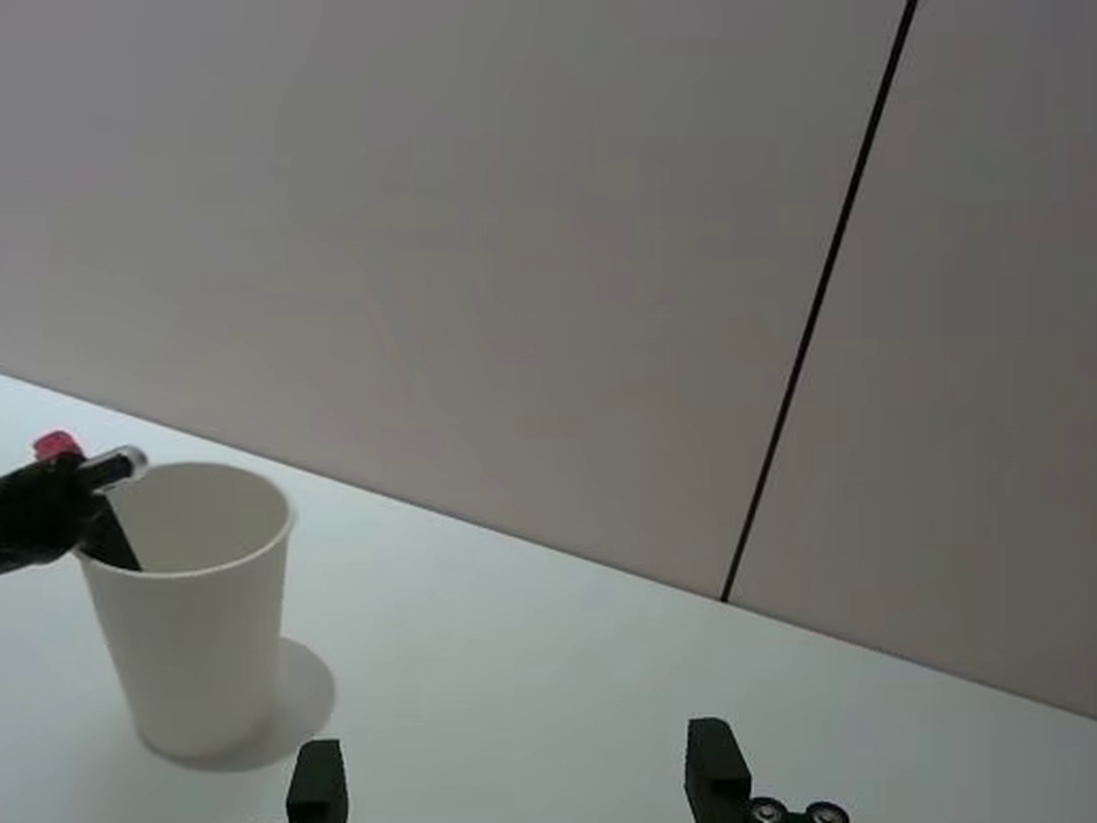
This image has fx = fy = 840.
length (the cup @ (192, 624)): 130 mm
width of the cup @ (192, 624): 75 mm
